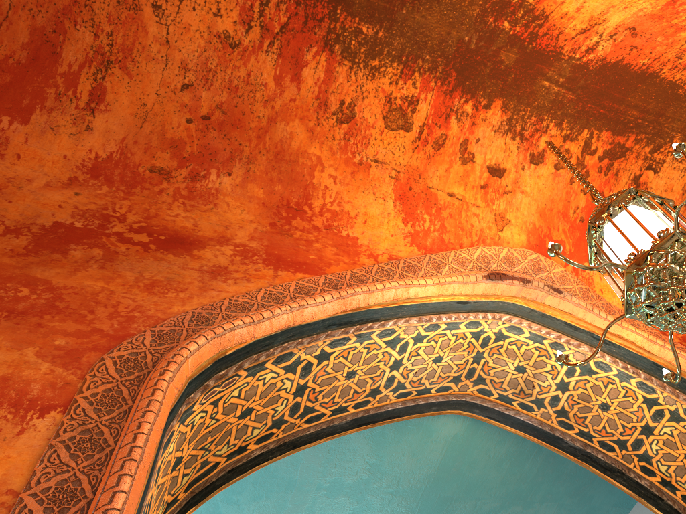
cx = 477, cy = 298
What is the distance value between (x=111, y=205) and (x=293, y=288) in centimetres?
107

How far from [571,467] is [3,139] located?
4.70 m

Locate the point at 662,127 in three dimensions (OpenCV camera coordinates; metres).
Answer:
(1.38, -1.31, 4.38)

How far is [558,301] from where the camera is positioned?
13.0 ft

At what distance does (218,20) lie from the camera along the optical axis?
342 cm

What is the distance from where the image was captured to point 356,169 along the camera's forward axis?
12.5ft

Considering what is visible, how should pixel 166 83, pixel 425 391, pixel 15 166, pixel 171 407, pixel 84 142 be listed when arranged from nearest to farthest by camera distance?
pixel 171 407
pixel 15 166
pixel 84 142
pixel 166 83
pixel 425 391

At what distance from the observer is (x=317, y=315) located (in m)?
2.91

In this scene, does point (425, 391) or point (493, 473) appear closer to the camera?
point (425, 391)

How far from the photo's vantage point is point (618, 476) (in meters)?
4.39

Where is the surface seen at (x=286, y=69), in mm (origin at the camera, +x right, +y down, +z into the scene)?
(-1254, -1444, 3611)

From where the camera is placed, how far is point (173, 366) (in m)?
2.17

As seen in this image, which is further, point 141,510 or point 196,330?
point 196,330

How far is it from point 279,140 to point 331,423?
1852 mm

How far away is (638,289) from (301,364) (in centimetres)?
181

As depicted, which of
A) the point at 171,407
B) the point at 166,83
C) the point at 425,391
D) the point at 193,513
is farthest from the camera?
the point at 193,513

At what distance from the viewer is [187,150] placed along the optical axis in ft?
11.1

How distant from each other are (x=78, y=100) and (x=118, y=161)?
0.43m

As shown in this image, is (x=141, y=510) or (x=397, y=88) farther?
(x=397, y=88)

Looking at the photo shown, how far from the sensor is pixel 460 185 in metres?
4.08

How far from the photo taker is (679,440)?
409 centimetres

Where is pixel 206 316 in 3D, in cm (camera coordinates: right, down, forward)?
(-124, 8, 258)

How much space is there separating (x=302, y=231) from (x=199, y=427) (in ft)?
4.31
